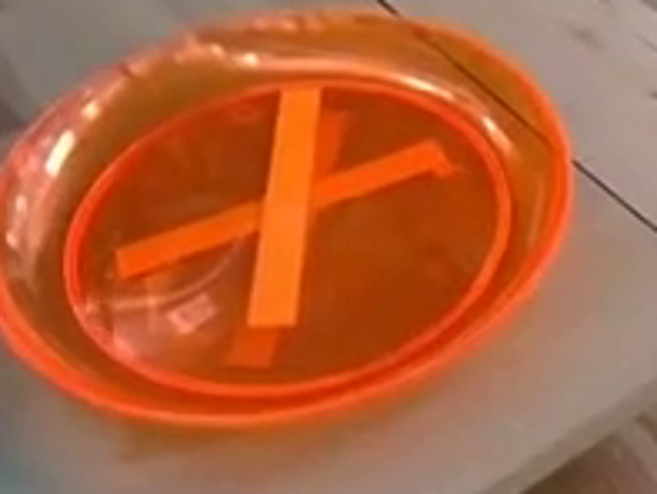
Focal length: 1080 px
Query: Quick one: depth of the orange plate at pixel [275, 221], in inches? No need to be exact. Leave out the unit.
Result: 12
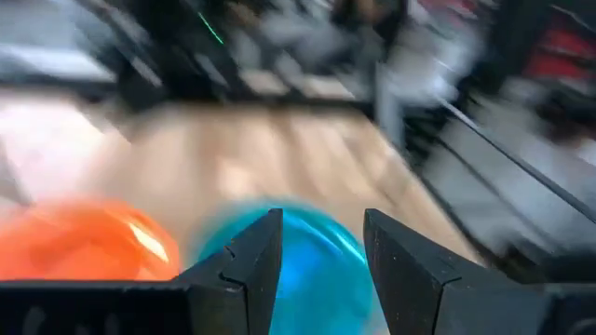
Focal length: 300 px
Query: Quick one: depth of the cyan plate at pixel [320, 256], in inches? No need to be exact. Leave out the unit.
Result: 12
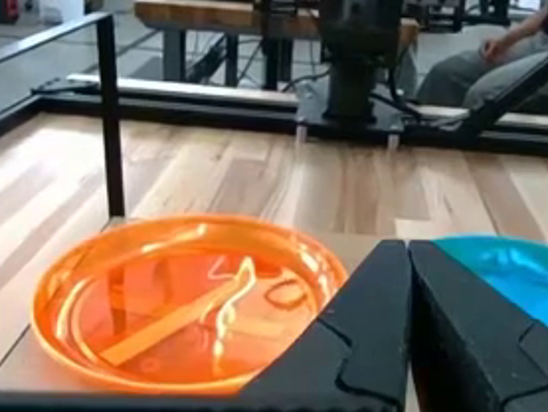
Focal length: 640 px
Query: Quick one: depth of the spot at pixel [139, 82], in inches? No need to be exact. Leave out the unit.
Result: 35
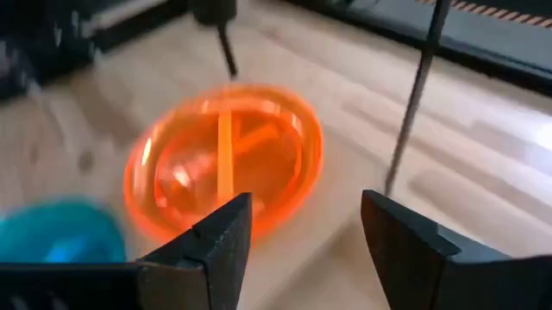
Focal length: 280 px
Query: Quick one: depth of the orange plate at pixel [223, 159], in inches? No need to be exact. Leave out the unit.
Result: 9
